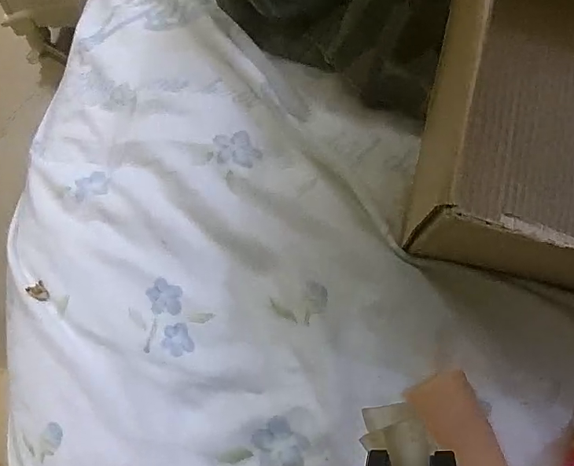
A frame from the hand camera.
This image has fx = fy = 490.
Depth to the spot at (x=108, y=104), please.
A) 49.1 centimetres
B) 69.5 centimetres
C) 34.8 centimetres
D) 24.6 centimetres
D)
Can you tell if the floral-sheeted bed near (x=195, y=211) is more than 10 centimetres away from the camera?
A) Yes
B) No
A)
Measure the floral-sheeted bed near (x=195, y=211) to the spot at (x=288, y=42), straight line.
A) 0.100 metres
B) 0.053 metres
A)
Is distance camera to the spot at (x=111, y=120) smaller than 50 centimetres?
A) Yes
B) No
A)
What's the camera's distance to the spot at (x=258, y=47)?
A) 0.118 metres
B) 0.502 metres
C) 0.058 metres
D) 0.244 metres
D)
